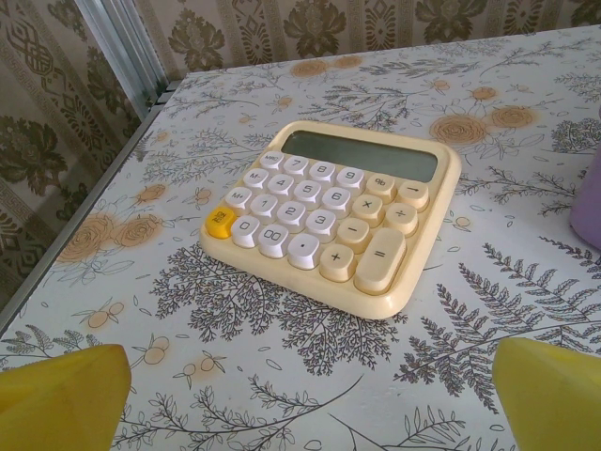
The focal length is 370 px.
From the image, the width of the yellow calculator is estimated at 0.121 m.
